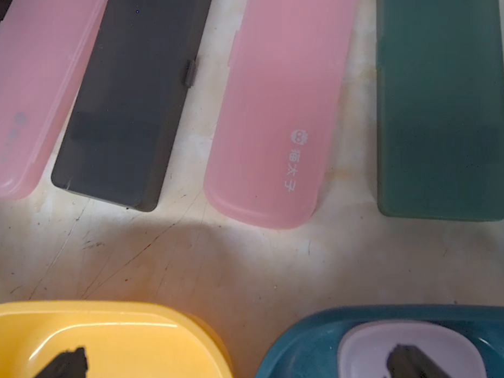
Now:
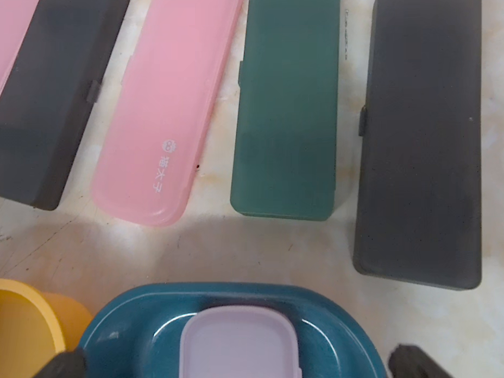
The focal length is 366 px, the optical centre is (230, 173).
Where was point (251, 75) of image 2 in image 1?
[393, 54]
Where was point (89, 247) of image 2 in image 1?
[200, 254]
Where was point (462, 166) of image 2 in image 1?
out of view
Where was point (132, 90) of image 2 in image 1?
[242, 71]
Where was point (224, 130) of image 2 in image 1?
[351, 118]
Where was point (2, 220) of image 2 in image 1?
[89, 223]
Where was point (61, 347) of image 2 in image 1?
out of view
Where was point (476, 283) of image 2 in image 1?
out of view
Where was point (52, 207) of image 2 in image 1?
[151, 208]
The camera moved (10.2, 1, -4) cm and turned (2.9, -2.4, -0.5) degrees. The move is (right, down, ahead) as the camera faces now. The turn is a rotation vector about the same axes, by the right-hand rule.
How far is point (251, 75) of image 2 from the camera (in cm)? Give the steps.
Same point in image 1: (393, 54)
Lens distortion: small, but non-square pixels can throw off triangulation
Depth by eye ≈ 28.0 cm
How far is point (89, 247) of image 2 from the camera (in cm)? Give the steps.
Same point in image 1: (200, 254)
Lens distortion: small
With the camera's turn undone = (200, 254) rotated by (-2.9, 2.4, 0.5) degrees = (214, 273)
Parallax in x = 214 − 89 = 125 px
Pixels from centre = 214 − 230 = -16 px
Depth = (focal length × move right − pixels from centre × move ahead) / parallax = (366 × 10.2 − (-16) × (-4)) / 125 = (3733.2 − 64) / 125 = 3669.2 / 125 = 29.4 cm
